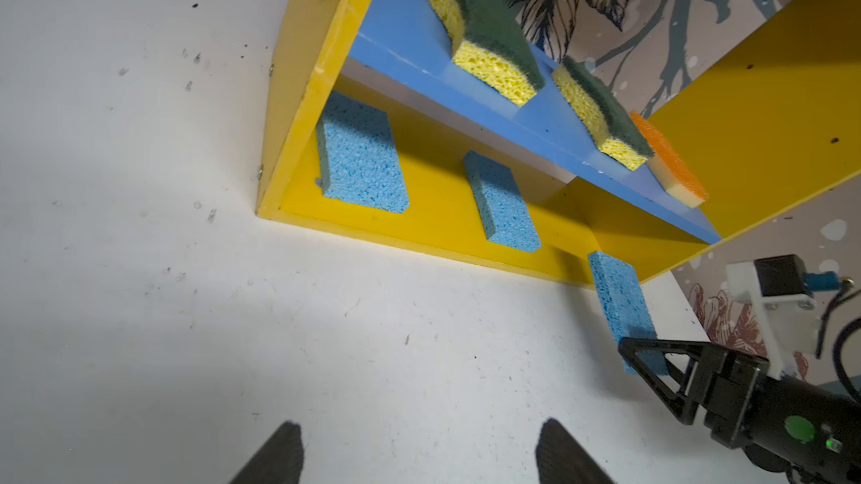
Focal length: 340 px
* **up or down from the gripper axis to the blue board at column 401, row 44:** up
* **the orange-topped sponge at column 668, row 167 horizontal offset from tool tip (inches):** right by 11.0
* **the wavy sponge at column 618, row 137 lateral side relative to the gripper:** right
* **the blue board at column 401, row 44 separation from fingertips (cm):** 16.9
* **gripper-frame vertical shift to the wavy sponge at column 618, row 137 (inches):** up by 1.1
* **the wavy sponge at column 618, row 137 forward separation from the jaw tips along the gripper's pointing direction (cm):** 23.6
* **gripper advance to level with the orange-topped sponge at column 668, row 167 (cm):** 30.5
